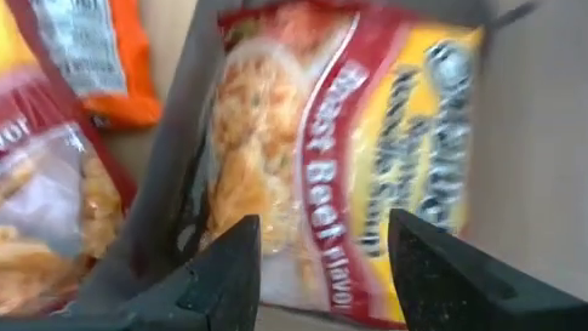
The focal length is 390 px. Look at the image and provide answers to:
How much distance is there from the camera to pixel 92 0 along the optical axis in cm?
14.2

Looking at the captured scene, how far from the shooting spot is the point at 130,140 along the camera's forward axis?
0.167 m

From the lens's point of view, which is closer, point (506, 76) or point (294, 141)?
point (294, 141)

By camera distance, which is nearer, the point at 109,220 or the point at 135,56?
the point at 109,220

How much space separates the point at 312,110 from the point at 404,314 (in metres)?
0.075

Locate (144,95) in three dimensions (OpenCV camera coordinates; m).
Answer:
(-0.059, -0.028, 0.155)

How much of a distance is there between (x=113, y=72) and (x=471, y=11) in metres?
0.168

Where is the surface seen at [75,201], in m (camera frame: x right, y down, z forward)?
(-0.067, 0.011, 0.119)

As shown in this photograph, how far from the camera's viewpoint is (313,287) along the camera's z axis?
145 mm

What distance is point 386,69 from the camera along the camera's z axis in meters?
0.145

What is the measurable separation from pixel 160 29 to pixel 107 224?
0.093 m

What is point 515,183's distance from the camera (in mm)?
203

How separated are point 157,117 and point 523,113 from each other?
178 mm

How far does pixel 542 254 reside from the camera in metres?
0.206

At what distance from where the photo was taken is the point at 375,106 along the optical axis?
14.4cm

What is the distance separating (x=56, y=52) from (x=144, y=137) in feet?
0.173

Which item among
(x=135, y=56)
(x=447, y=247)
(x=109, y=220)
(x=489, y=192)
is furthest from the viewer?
(x=489, y=192)

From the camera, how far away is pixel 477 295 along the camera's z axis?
64mm

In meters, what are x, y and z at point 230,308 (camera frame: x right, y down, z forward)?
(-0.012, 0.026, 0.072)

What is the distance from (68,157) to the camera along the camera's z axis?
0.117 meters

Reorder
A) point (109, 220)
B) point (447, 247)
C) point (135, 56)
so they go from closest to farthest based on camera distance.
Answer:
point (447, 247), point (109, 220), point (135, 56)

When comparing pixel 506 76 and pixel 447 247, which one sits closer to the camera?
pixel 447 247

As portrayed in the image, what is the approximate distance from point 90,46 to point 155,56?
0.124 ft
